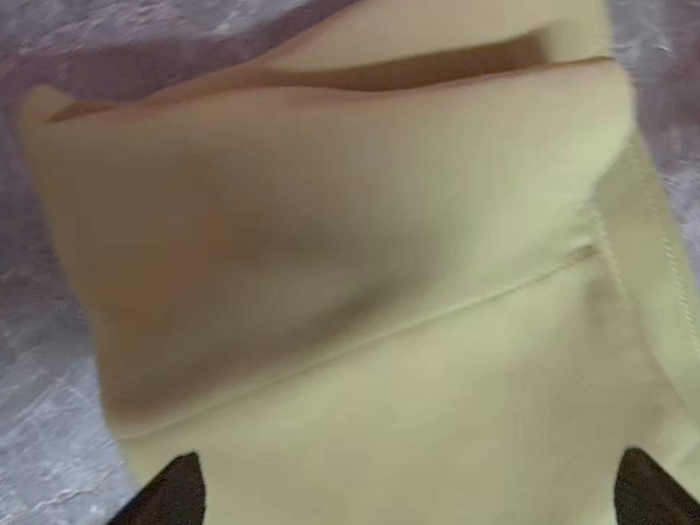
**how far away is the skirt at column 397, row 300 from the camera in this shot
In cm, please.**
15.7

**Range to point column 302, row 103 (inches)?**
5.1

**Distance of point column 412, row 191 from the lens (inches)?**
5.5

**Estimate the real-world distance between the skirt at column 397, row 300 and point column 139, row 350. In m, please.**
0.076

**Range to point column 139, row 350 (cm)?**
14.9

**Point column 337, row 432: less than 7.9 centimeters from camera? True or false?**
False.

